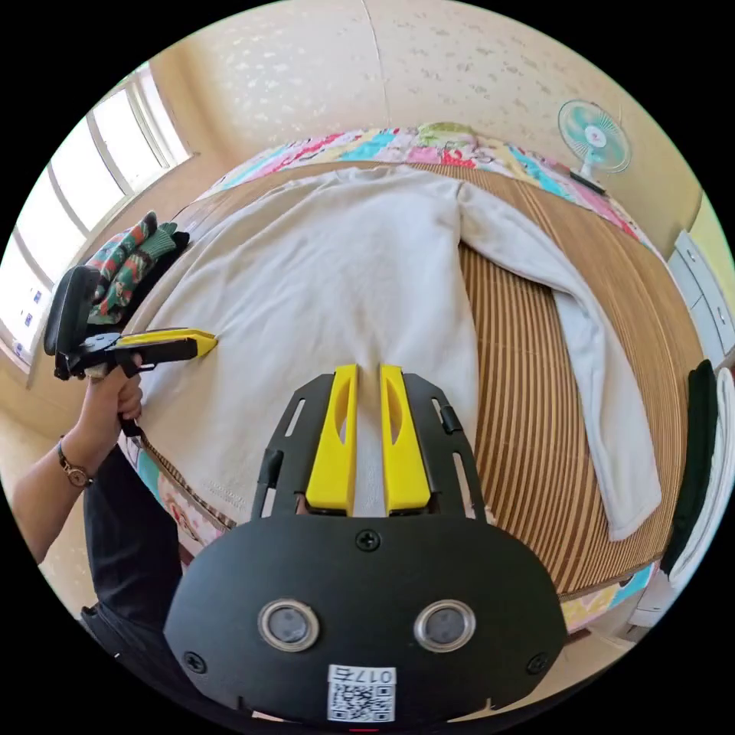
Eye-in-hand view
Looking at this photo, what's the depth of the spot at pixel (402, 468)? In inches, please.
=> Maybe 2.7 inches.
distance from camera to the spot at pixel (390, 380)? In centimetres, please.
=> That's 10.8 centimetres.
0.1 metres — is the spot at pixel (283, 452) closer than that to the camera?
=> yep
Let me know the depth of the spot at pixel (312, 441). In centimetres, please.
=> 7.8 centimetres, roughly.
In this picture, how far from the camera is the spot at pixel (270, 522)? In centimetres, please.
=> The spot at pixel (270, 522) sits about 4.7 centimetres away.
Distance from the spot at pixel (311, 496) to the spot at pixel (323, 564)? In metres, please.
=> ~0.024 metres
